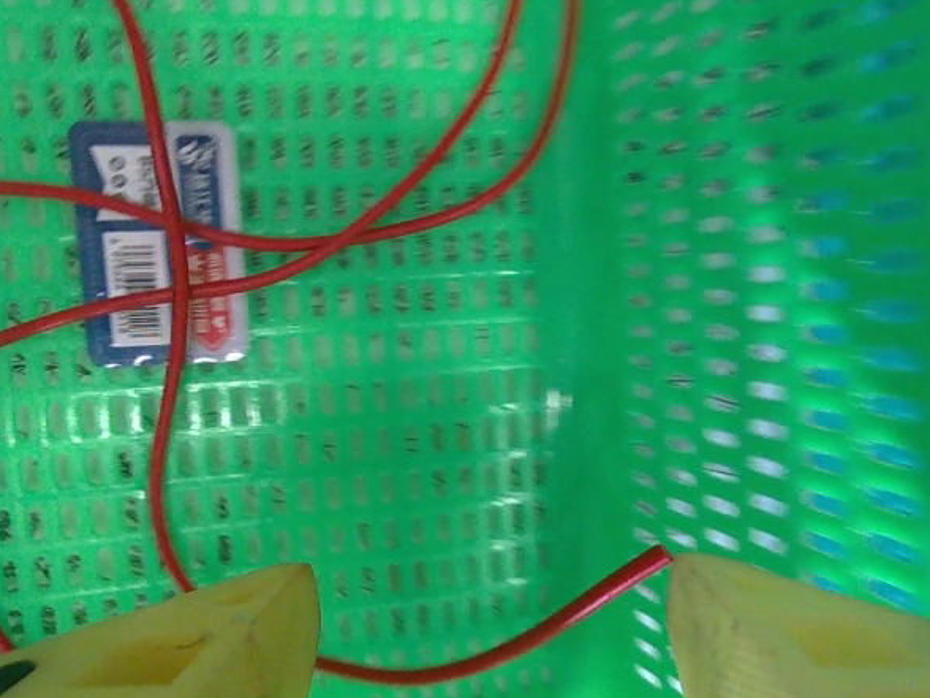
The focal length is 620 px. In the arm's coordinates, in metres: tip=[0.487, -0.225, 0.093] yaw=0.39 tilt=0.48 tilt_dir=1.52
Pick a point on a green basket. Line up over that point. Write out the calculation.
Green basket: pixel (703, 342)
Spot straight below the gripper: (434, 493)
Error right in the image ≈ 0.050 m
Error up in the image ≈ 0.038 m
Image right, in the arm's axes = (cos(yaw), sin(yaw)) = (cos(0.39), sin(0.39)) = (0.925, 0.380)
Image up, in the arm's axes = (-sin(yaw), cos(yaw)) = (-0.380, 0.925)
Move = error right × image right + error up × image up = 0.050 × (0.925, 0.380) + 0.038 × (-0.380, 0.925) = (0.032, 0.054) m
Goal = tip + move = (0.487, -0.225) + (0.032, 0.054) = (0.519, -0.171) m
Distance to move = √(0.032² + 0.054²) = 0.063 m
Lined up before moving (within 0.02 m)? 0.063 ≥ 0.02, so no
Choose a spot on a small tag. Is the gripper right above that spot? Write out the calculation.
Small tag: pixel (122, 252)
Spot straight below the gripper: (434, 493)
Error right in the image ≈ -0.071 m
Error up in the image ≈ 0.059 m
Image right, in the arm's axes = (cos(yaw), sin(yaw)) = (cos(0.39), sin(0.39)) = (0.925, 0.380)
Image up, in the arm's axes = (-sin(yaw), cos(yaw)) = (-0.380, 0.925)
Move = error right × image right + error up × image up = -0.071 × (0.925, 0.380) + 0.059 × (-0.380, 0.925) = (-0.088, 0.028) m
Goal = tip + move = (0.487, -0.225) + (-0.088, 0.028) = (0.399, -0.197) m
Distance to move = √((-0.088)² + 0.028²) = 0.092 m
Lined up (within 0.02 m)? 0.092 ≥ 0.02, so no
